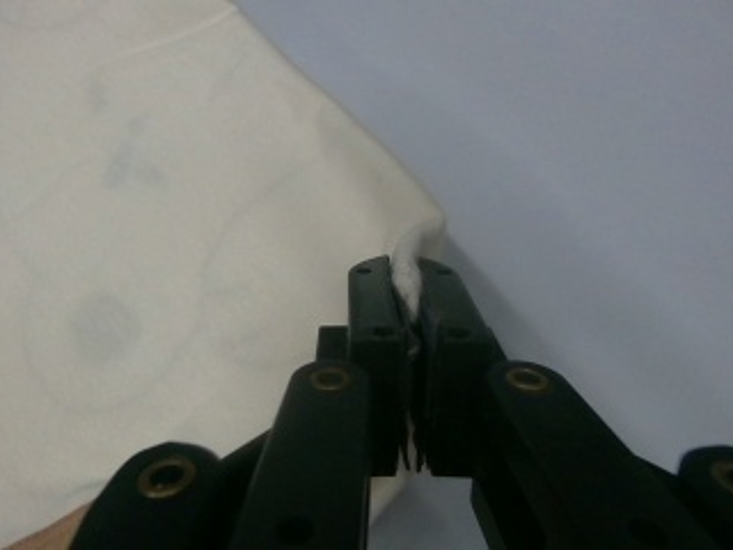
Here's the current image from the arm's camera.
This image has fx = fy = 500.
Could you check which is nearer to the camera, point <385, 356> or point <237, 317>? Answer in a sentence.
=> That would be point <385, 356>.
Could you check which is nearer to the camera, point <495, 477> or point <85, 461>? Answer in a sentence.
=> That would be point <495, 477>.
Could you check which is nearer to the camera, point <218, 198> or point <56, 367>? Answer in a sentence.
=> That would be point <56, 367>.
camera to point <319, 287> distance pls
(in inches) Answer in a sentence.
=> It's 5.8 inches away.
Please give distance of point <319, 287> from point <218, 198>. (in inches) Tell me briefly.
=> 2.0 inches or so.
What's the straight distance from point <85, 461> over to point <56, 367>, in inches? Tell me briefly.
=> Approximately 1.3 inches.
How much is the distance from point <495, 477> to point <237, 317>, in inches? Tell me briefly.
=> Straight line: 3.7 inches.
